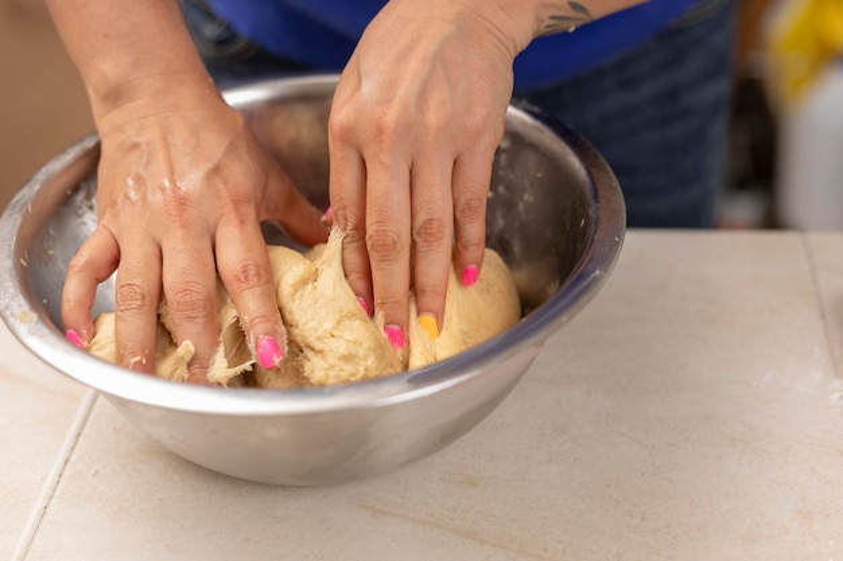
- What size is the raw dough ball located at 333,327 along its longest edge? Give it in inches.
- In the real world, the longest dimension of the raw dough ball located at 333,327 is about 9.4 inches.
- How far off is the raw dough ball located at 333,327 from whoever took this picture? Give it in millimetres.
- The camera is separated from the raw dough ball located at 333,327 by 763 millimetres.
